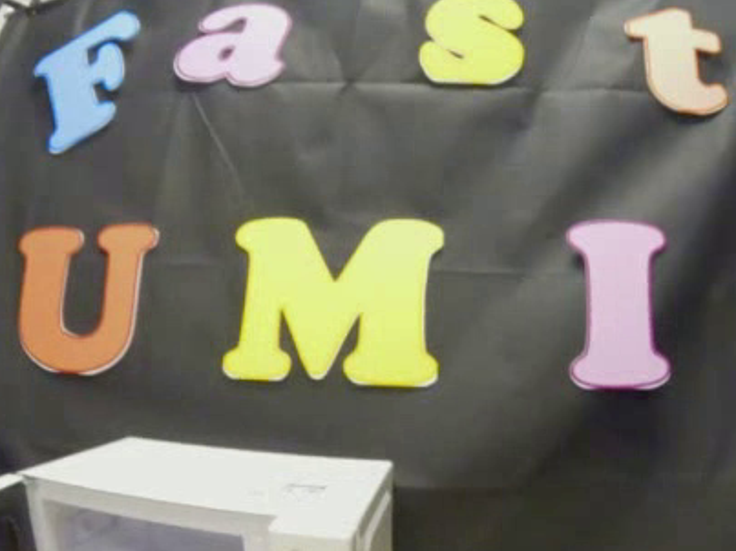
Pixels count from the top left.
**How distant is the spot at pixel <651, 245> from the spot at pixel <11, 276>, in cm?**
Roughly 116.8 cm

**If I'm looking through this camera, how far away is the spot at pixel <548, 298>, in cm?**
Roughly 88.9 cm

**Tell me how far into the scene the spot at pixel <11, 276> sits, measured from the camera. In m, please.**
Roughly 1.014 m

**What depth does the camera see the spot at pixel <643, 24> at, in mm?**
Roughly 964 mm

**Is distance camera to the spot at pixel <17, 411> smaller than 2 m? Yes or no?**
Yes

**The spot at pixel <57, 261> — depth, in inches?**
Roughly 39.7 in

